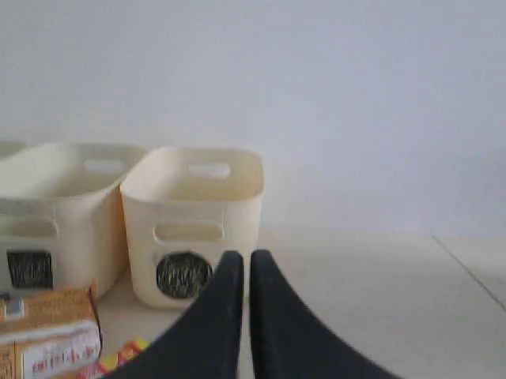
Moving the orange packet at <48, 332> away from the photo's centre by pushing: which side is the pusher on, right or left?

right

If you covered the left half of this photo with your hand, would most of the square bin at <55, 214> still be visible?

no

